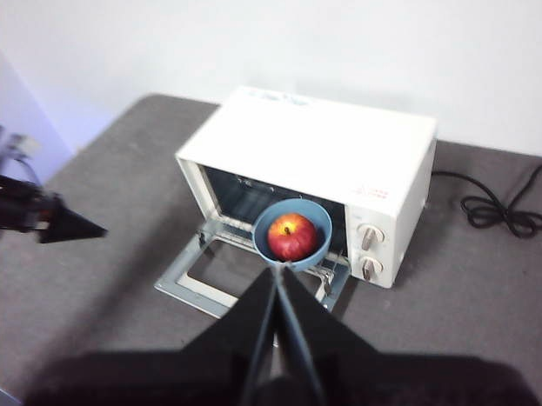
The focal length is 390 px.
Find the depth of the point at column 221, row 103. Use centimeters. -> It's 105.9 cm away.
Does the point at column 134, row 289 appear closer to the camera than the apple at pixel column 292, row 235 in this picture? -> no
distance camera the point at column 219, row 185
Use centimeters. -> I'd say 69.3 cm.
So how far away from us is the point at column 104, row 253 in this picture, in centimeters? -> It's about 77.7 cm away.
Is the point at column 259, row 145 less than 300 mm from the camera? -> no
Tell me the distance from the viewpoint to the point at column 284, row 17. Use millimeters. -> Somewhere near 787 mm.
